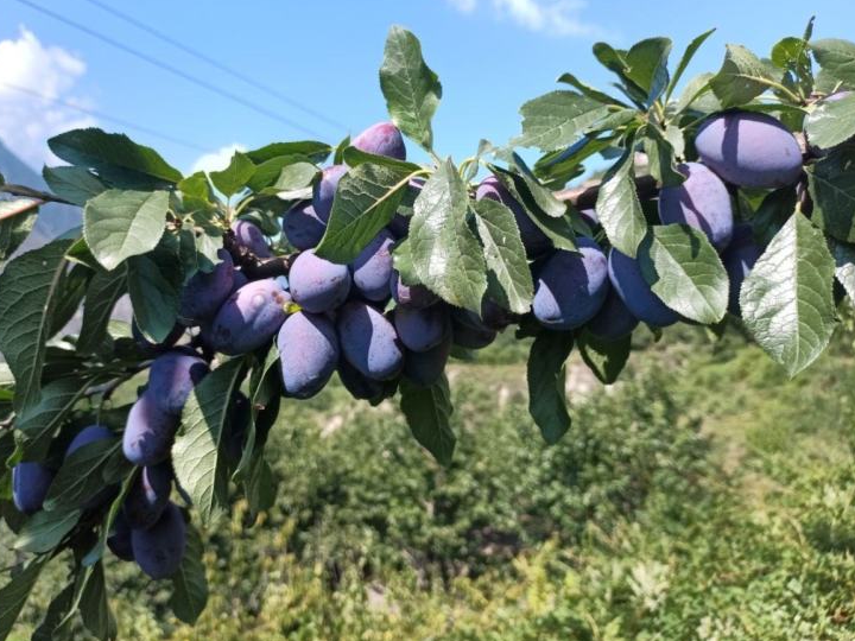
length of the cluster of plums at <399, 313>: 39 centimeters
the plum at <749, 150> major axis length: 5 centimeters
the plum at <749, 150> breadth: 3 centimeters
